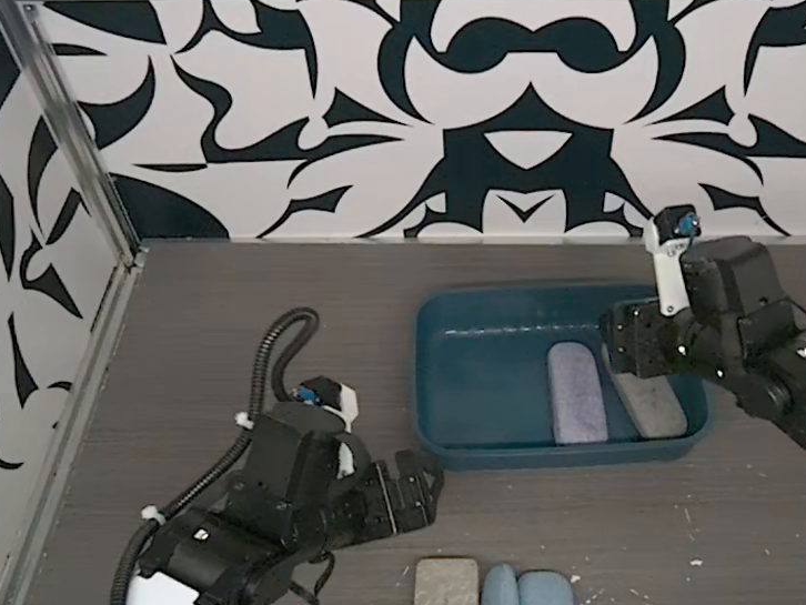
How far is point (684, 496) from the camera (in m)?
0.98
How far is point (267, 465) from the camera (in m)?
0.60
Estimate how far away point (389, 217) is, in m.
1.25
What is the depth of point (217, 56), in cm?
103.8
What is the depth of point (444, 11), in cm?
100.0
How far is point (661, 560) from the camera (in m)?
0.93
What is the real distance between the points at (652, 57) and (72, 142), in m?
0.75
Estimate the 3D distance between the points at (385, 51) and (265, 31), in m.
0.14
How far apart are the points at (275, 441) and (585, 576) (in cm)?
45.5
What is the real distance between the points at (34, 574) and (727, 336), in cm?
79.1
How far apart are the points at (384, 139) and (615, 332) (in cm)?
52.8
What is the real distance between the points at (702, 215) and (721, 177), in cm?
7.2
